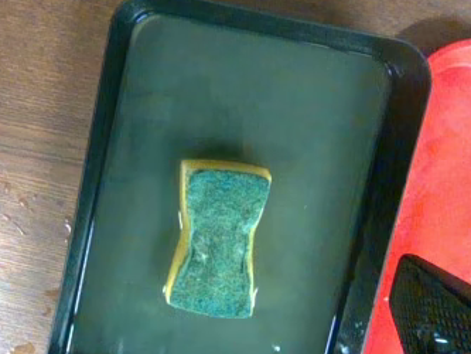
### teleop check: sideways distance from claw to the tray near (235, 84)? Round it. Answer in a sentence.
The side-to-side move that centers the gripper on the tray near (235, 84) is 0.04 m right.

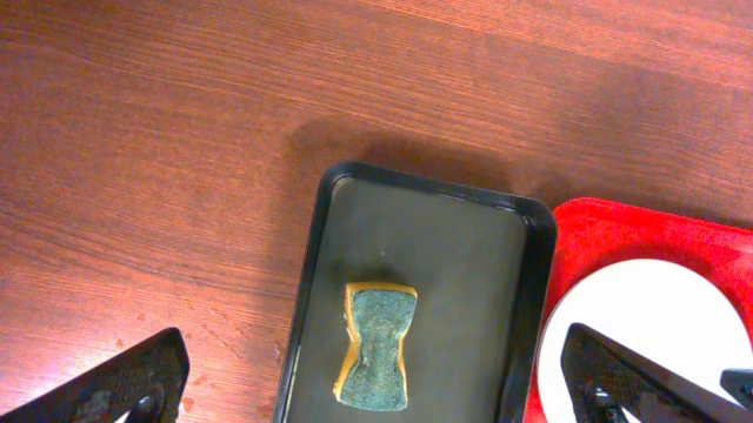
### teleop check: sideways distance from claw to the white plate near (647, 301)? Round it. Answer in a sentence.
The side-to-side move that centers the gripper on the white plate is 0.24 m right.

